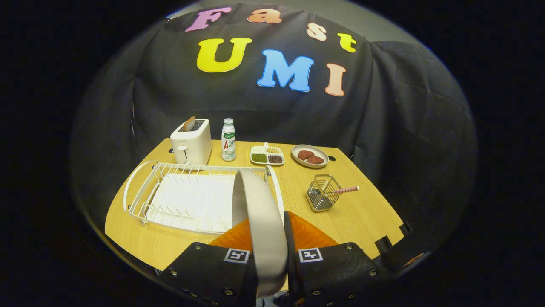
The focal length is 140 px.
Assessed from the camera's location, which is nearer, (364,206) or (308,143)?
(364,206)

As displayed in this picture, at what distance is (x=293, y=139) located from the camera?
3.191ft

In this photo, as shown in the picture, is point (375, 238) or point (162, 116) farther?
point (162, 116)

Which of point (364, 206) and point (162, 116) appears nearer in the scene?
point (364, 206)

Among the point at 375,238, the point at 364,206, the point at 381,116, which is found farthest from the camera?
the point at 381,116

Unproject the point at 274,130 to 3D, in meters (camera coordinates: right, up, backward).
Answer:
(-0.011, 0.213, -0.901)

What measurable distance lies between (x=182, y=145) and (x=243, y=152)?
1.028 feet

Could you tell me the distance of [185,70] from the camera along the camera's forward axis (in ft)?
1.669

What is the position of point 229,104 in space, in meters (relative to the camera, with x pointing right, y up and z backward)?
(-0.273, 0.366, -0.725)

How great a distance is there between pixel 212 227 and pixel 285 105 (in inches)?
32.57

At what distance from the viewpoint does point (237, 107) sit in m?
0.751

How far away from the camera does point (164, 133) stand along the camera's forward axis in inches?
26.79

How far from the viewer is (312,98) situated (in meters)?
0.844

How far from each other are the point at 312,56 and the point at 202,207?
1113 mm

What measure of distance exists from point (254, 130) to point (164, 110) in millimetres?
622

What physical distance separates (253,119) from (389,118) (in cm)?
97.6

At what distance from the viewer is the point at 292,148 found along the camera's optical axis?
2.317ft

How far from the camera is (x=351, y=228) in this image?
12.88 inches

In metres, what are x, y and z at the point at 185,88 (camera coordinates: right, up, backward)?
(-0.529, 0.470, -0.579)

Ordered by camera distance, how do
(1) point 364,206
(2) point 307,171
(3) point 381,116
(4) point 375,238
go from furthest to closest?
(3) point 381,116 > (2) point 307,171 > (1) point 364,206 > (4) point 375,238

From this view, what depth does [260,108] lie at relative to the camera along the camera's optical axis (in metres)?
0.797

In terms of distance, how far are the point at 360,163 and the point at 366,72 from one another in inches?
35.82

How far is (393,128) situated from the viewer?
70.7 centimetres
